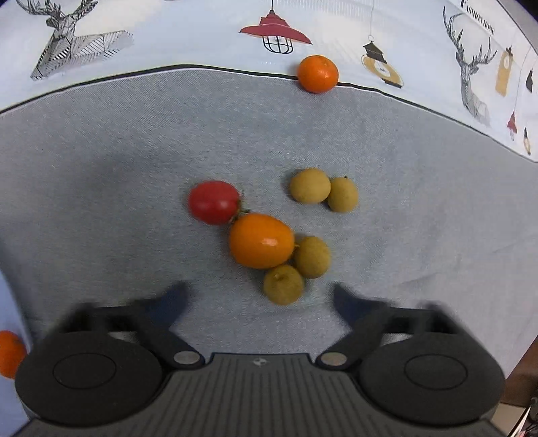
**Question:** Is the small orange at column 318, row 74 or the orange tomato at column 261, row 240 the nearer one? Format: JSON
**Answer:** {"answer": "orange tomato"}

**Question:** What does the red tomato at column 214, row 202 measure across (inches)? Format: JSON
**Answer:** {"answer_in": 1.3}

**Question:** Estimate the distance between the camera and the red tomato at column 214, row 202. Use inches. Format: JSON
**Answer:** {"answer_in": 5.8}

**Question:** At what distance from the camera does the grey cloth at column 101, row 161 appear (inches)? Format: JSON
**Answer:** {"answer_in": 6.0}

